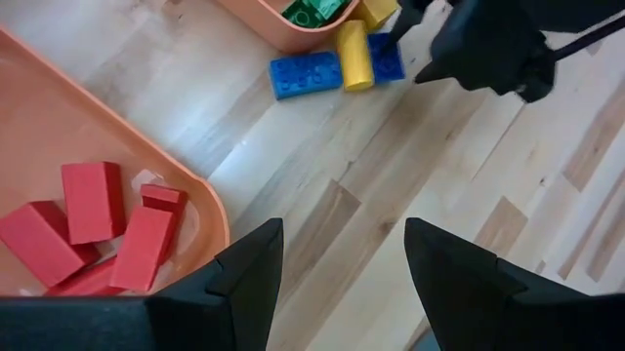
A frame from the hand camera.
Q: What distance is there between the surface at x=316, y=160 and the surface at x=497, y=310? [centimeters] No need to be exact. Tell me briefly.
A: 26 cm or so.
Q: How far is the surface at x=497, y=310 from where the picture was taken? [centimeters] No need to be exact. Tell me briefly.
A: About 6 cm from the camera.
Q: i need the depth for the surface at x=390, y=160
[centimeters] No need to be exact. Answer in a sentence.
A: I'd estimate 33 cm.
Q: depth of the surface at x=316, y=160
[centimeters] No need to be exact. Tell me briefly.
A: 31 cm from the camera.
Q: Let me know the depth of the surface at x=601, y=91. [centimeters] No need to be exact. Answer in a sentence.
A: Its depth is about 40 cm.
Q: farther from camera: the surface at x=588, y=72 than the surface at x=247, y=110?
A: yes
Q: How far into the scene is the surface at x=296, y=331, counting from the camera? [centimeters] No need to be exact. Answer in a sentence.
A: The surface at x=296, y=331 sits about 30 cm away.
